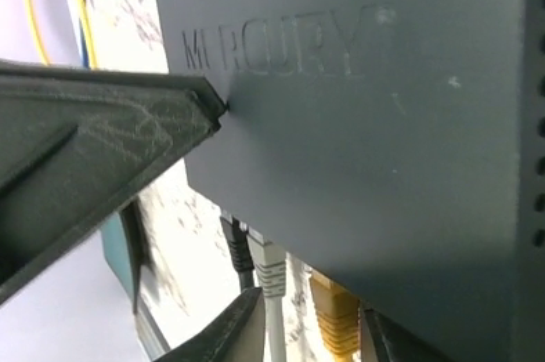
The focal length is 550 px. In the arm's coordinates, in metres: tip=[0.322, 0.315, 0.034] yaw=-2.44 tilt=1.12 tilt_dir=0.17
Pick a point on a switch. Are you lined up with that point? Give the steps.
Switch: pixel (440, 104)
Going straight down, the gripper lands at: (317, 300)
Gap right in the image ≈ 0.057 m
Gap up in the image ≈ 0.063 m
Image right, in the arm's axes = (cos(yaw), sin(yaw)) = (cos(-2.44), sin(-2.44)) = (-0.764, -0.645)
Image up, in the arm's axes = (-sin(yaw), cos(yaw)) = (0.645, -0.764)
Move = gap right × image right + gap up × image up = 0.057 × (-0.764, -0.645) + 0.063 × (0.645, -0.764) = (-0.003, -0.085) m
New position = tip + move = (0.322, 0.315) + (-0.003, -0.085) = (0.319, 0.230) m
Distance to move = √((-0.003)² + (-0.085)²) = 0.085 m
Lined up (within 0.02 m)? 0.085 ≥ 0.02, so no
